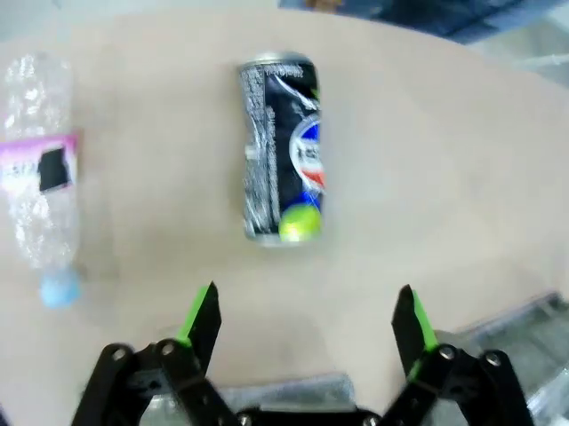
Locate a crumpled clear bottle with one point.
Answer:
(40, 177)

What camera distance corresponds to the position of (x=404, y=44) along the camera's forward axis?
23.4 cm

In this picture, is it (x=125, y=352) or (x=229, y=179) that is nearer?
(x=125, y=352)

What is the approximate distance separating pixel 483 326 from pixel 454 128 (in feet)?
0.74

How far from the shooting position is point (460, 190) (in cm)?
26.9

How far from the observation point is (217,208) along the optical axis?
23.0 centimetres

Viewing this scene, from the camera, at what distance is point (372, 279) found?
26.6 centimetres

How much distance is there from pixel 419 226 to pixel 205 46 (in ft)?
0.75

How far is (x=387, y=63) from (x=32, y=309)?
36.8 cm

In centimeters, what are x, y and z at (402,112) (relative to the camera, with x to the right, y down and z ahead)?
(9.8, -8.7, 24.5)

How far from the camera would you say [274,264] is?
0.25 meters

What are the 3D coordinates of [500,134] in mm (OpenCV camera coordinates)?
(220, -85, 269)

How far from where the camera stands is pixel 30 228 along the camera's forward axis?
0.17 meters

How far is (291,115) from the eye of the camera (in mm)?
182

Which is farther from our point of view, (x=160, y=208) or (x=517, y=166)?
(x=517, y=166)

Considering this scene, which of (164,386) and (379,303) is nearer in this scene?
(164,386)

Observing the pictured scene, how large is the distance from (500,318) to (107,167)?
0.44 m

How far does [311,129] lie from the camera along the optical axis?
0.19 metres
